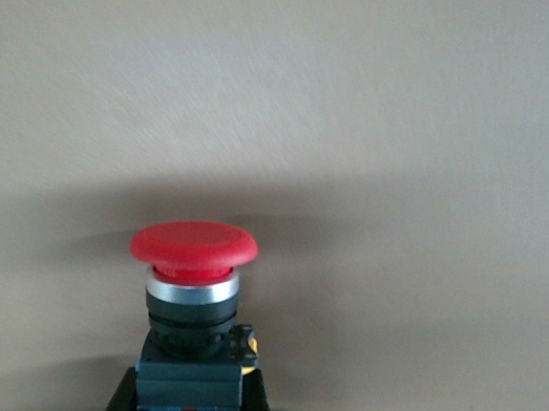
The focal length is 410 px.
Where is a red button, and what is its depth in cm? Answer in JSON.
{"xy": [186, 252], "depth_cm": 11.9}
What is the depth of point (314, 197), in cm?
15.2
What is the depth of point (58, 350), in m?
0.164
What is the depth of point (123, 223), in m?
0.153
